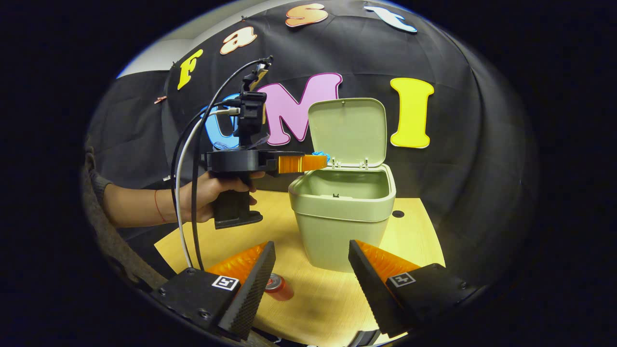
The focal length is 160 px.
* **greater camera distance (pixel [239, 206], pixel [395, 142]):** pixel [395, 142]
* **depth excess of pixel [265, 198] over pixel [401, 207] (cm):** 20.0
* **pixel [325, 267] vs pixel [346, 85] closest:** pixel [325, 267]
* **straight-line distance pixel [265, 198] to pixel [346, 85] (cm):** 68.8
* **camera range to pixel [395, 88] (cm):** 38.0
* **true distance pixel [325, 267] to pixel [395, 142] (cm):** 52.0
